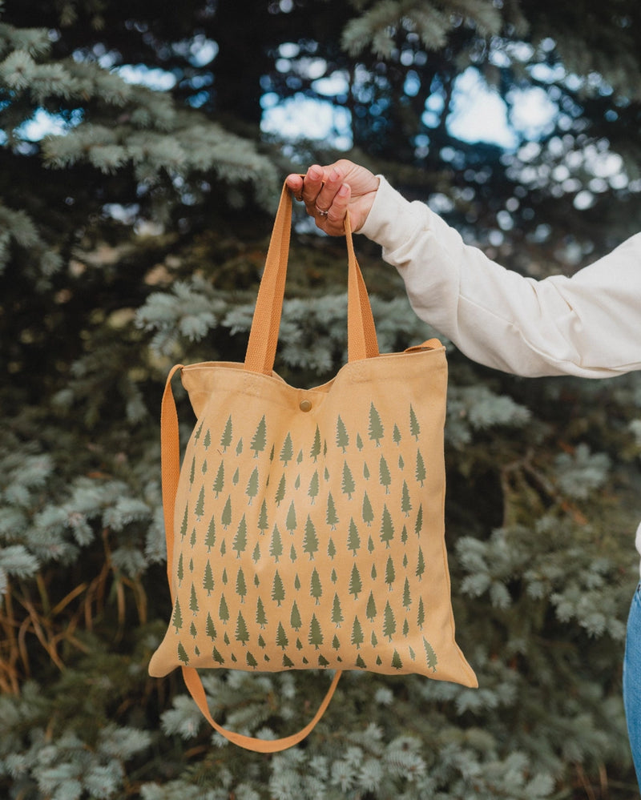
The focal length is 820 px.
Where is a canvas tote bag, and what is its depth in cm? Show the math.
Pixel: (309, 512)
Edge pixels: (285, 187), (293, 744)
Size in the image = √((293 - 285)² + (744 - 187)²) = 557 px
True size ≈ 67.0 cm
Depth = focal length · true size / size in the image = 820 · 67.0 / 557 = 98.6 cm
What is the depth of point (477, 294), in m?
1.035
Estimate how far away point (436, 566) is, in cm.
101.5
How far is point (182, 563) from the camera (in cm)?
101.1
